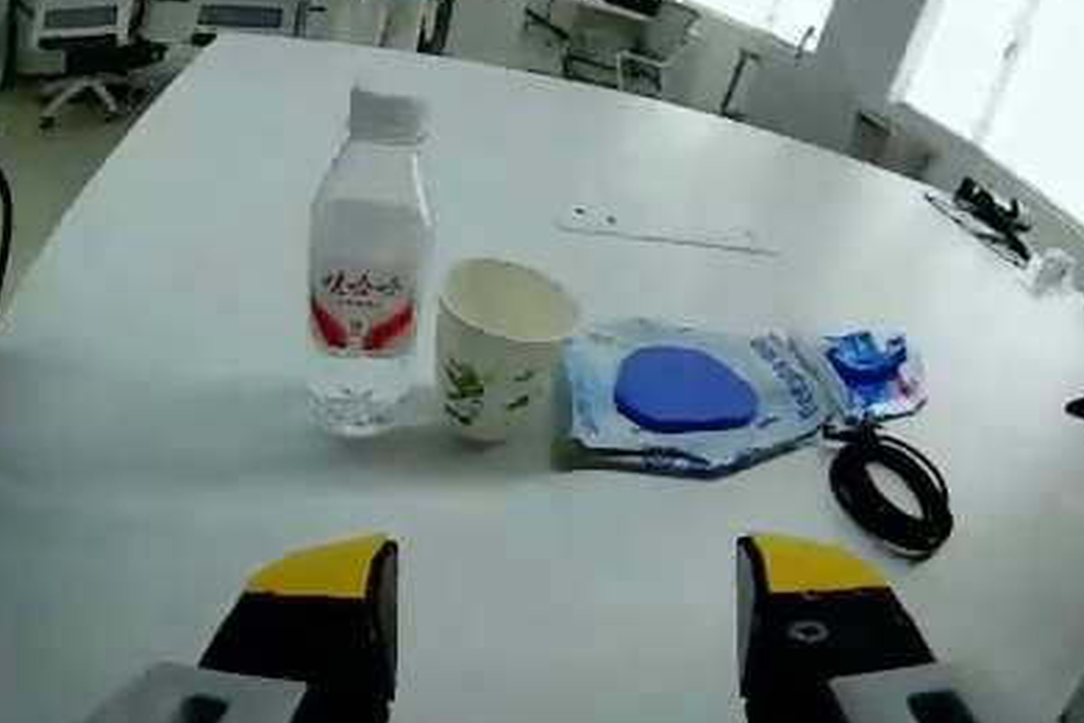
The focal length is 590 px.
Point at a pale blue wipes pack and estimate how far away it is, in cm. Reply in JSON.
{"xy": [676, 401], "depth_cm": 36.6}
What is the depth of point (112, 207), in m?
0.363
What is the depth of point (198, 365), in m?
0.281
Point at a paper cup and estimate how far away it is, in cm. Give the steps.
Position in the image: (485, 396)
Endpoints: (457, 430), (525, 268)
Apparent size = √((525 − 457)² + (430 − 268)²) = 176 px
Physical size ≈ 9.1 cm
Distance from the camera = focal length × physical size / apparent size = 590 × 9.1 / 176 = 30.5 cm
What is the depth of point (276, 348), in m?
0.314
